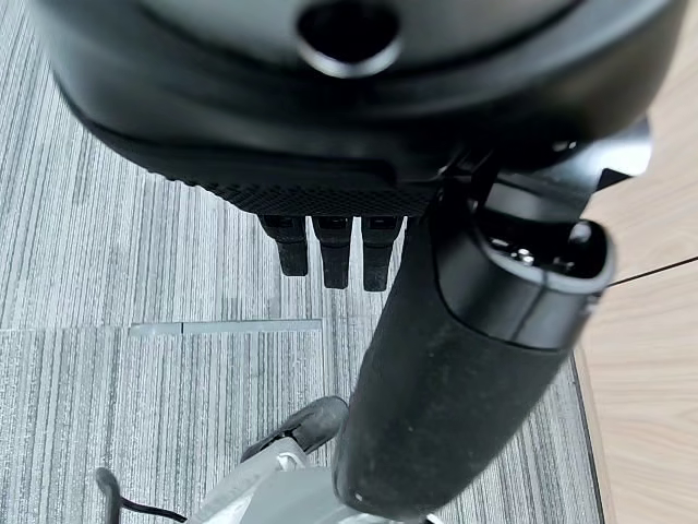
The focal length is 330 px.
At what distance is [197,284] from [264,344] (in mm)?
148

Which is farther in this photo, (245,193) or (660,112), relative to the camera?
(660,112)

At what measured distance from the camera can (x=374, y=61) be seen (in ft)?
0.145

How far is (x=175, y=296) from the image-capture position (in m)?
0.536

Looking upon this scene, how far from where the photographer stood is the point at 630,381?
18.03 inches

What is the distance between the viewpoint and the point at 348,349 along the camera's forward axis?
56.0 centimetres

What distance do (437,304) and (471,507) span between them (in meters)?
0.583

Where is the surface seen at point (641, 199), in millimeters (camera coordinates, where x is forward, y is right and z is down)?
(419, 350, -95)

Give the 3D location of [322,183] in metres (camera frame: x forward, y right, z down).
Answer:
(0.066, -0.008, -0.018)

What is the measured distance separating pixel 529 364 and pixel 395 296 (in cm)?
3.0

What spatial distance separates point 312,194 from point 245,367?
0.512 m

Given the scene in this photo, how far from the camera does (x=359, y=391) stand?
0.300 feet

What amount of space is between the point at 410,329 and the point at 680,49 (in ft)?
1.736

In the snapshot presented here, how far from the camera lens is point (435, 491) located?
0.089 metres

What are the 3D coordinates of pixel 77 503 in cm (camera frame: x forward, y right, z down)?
(44.4, -39.0, 31.2)

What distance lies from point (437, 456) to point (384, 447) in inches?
0.52

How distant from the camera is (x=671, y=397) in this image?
1.412ft

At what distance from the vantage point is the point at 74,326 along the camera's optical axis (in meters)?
0.504

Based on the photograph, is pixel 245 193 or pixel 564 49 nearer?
pixel 564 49

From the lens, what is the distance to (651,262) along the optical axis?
417 mm

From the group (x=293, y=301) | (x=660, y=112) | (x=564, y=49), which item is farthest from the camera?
(x=293, y=301)

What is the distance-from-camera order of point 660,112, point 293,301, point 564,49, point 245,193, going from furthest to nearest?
point 293,301 > point 660,112 > point 245,193 > point 564,49

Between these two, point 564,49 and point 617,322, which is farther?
point 617,322
